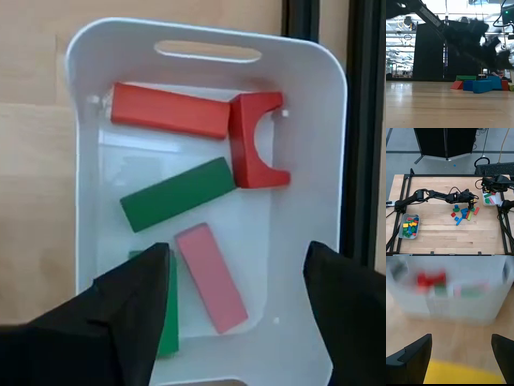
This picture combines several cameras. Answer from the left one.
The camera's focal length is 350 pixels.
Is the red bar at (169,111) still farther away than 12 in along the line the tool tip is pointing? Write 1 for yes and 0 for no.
0
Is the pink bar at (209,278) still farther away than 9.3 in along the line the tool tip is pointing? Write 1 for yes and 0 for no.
0
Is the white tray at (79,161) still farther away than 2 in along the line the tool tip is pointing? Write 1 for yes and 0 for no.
1
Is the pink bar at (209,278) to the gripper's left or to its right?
Left
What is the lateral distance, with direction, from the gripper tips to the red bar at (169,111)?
Left 3.6 cm
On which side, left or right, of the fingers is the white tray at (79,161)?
Left
